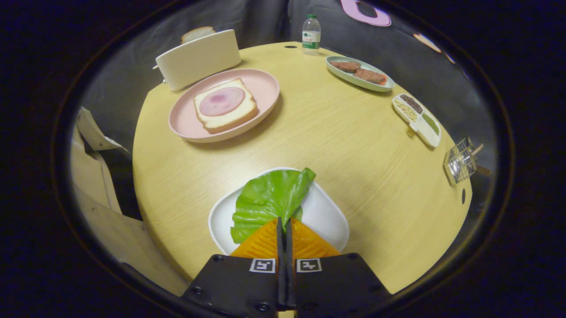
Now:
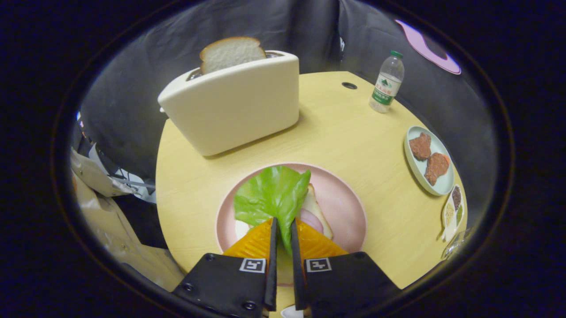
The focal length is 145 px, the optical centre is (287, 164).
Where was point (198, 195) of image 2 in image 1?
[171, 111]
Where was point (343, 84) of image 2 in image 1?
[285, 46]
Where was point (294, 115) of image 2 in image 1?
[236, 59]
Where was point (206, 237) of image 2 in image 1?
[169, 131]
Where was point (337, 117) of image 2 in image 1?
[272, 60]
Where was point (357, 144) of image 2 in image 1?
[283, 68]
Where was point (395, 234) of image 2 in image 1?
[326, 108]
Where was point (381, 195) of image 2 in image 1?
[302, 86]
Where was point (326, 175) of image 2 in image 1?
[249, 73]
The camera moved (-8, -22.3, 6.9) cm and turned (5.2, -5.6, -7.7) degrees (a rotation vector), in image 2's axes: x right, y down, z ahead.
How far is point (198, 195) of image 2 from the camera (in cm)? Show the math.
Same point in image 1: (171, 111)
Lens distortion: too large to triangulate
Depth ≈ 21.6 cm
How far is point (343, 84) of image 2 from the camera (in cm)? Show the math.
Same point in image 1: (285, 46)
Lens distortion: too large to triangulate
Depth ≈ 40.0 cm
